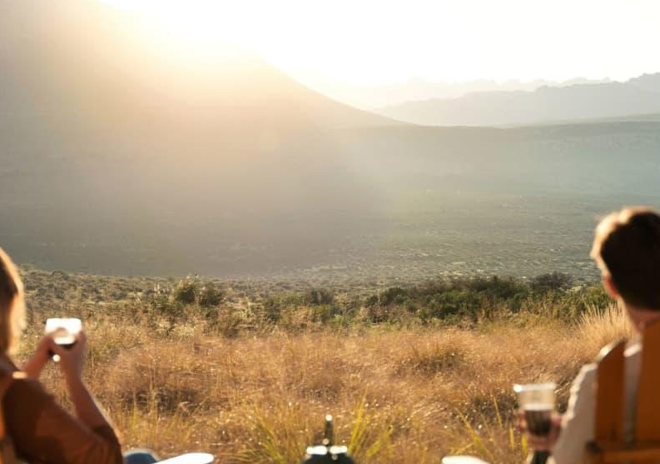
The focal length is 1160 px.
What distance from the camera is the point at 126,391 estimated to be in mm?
7869

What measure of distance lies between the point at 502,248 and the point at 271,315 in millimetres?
43583

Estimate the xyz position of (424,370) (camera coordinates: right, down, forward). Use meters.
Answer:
(0.70, 1.03, 8.63)

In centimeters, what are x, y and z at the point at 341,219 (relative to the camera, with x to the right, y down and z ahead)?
(72, -78, 7239)

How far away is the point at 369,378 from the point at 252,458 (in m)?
2.27

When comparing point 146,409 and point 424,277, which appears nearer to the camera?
point 146,409

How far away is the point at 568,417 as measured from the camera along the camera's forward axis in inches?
95.8

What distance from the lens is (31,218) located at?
217 feet

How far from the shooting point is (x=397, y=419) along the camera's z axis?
254 inches

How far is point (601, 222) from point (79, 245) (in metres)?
58.7

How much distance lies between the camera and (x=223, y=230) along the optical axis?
65.6 m

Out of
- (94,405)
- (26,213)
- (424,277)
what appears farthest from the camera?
(26,213)

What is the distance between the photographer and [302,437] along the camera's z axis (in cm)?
573

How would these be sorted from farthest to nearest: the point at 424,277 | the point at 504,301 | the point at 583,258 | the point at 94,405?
the point at 583,258 > the point at 424,277 > the point at 504,301 > the point at 94,405

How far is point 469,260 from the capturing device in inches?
2132

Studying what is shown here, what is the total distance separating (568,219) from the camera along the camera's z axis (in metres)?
73.8

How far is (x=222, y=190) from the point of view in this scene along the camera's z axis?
255 feet

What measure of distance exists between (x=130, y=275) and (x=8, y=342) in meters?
50.8

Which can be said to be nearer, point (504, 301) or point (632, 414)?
point (632, 414)

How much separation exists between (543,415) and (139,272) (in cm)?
5214

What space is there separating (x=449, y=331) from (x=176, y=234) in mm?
53499

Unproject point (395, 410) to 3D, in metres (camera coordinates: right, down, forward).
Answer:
(0.37, 0.99, 6.44)

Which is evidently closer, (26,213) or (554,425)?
(554,425)
